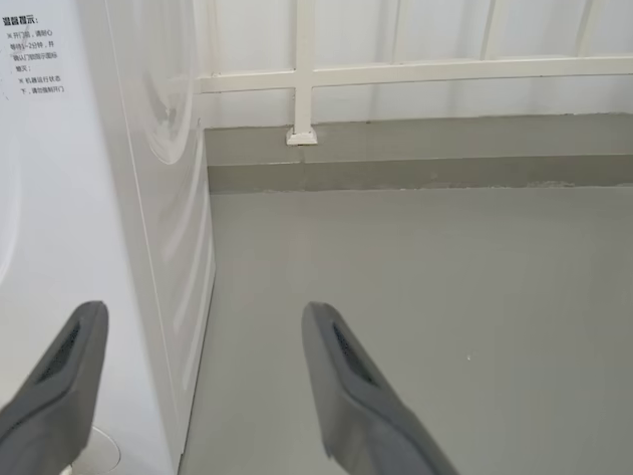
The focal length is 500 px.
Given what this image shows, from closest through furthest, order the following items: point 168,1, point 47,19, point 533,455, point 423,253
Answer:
point 47,19 → point 168,1 → point 533,455 → point 423,253

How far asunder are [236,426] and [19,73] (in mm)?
482

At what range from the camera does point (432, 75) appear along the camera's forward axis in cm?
113.7

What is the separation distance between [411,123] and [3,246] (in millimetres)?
1087

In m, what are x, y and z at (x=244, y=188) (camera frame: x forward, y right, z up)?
(1.107, -0.164, 0.109)

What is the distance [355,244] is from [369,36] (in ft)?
1.619

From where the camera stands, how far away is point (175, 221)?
1.645ft

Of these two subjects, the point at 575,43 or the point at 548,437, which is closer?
the point at 548,437

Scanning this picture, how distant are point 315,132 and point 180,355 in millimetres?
818

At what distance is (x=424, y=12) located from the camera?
3.680 ft

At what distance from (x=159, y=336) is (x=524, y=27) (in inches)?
41.53

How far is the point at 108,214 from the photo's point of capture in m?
0.321

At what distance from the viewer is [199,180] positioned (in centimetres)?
65.7

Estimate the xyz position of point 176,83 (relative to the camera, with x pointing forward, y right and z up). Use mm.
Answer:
(499, -146, 162)

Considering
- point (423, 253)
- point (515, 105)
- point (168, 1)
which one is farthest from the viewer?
point (515, 105)

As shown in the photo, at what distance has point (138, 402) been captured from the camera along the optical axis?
1.412 ft

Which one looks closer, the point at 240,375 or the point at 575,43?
the point at 240,375

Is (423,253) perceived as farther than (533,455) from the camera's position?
Yes

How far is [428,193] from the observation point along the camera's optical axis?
1103mm

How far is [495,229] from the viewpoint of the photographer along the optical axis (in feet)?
3.272

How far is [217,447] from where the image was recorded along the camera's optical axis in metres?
0.573

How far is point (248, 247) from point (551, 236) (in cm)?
53.1

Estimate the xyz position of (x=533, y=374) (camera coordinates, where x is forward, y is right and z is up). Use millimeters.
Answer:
(714, 269, -177)
